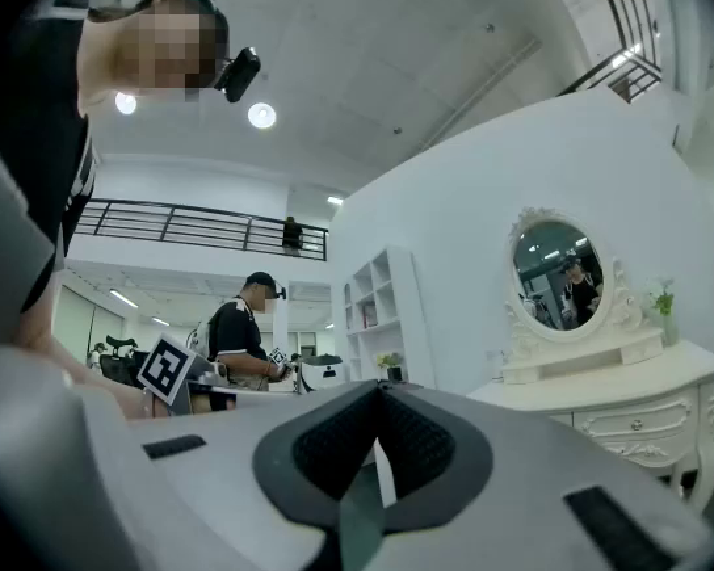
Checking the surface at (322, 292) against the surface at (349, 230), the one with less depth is the surface at (349, 230).
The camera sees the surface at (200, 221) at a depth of 10 feet.
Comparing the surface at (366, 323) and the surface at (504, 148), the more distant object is the surface at (366, 323).
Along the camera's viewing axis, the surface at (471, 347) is 4 feet out.
